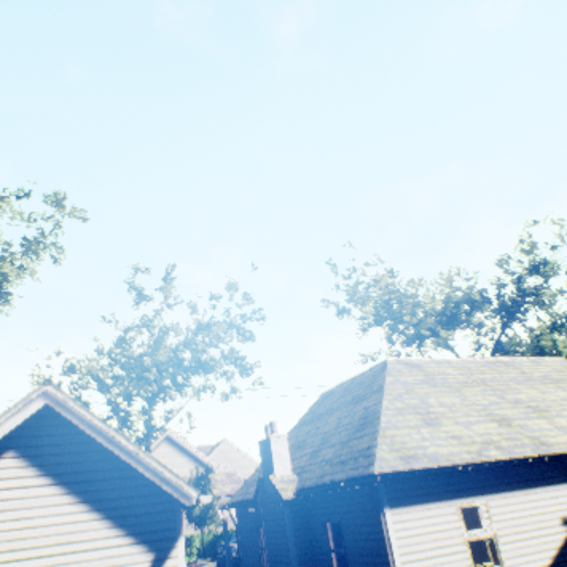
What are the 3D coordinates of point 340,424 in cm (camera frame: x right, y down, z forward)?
(189, 494, 1765)

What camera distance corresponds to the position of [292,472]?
16.3m

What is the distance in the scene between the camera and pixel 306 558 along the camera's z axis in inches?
580

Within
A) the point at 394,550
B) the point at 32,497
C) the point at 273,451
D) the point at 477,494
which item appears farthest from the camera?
the point at 273,451

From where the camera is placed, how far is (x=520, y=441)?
14883mm

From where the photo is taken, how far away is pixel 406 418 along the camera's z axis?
1523 centimetres

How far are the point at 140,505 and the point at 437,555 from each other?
7032mm

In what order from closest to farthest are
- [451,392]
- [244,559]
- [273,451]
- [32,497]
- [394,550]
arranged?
[32,497] < [394,550] < [273,451] < [451,392] < [244,559]

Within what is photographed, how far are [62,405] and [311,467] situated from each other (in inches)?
351

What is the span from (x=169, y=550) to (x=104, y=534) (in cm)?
130

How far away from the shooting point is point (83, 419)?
31.3 feet

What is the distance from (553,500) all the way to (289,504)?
7.16 metres

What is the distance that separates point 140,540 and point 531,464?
10.3 m

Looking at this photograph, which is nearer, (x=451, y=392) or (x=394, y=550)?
(x=394, y=550)

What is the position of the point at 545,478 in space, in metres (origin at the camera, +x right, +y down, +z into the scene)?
(7.14, 5.42, 14.36)

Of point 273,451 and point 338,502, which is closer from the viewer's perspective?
point 338,502

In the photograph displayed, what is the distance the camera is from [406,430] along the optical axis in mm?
14396

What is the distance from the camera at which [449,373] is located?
19851 millimetres

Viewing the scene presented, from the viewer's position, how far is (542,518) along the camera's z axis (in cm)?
1374

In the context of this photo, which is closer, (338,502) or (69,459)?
(69,459)

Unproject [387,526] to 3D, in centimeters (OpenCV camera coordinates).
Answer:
(236, 563, 1178)

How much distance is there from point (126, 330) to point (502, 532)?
18449 millimetres

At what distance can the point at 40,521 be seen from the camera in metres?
8.97
